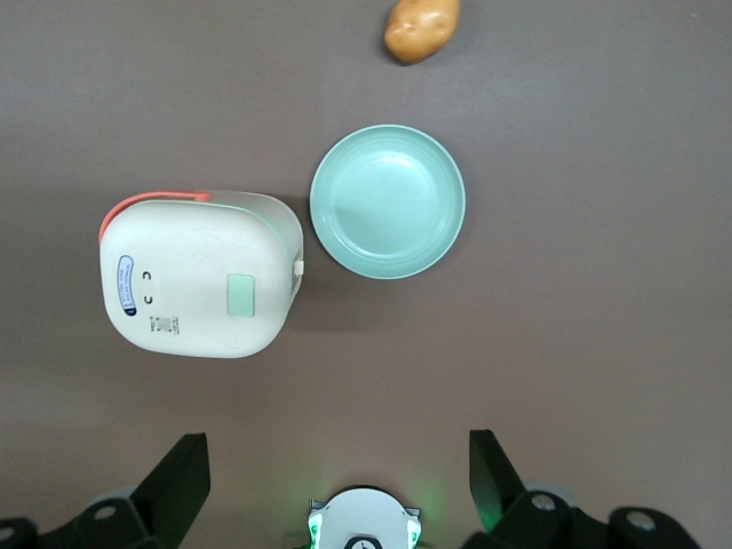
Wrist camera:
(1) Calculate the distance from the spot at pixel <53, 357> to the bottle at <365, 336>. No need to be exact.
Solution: No bottle in view, so I can't say.
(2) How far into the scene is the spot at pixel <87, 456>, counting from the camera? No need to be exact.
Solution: It's 72 centimeters away.
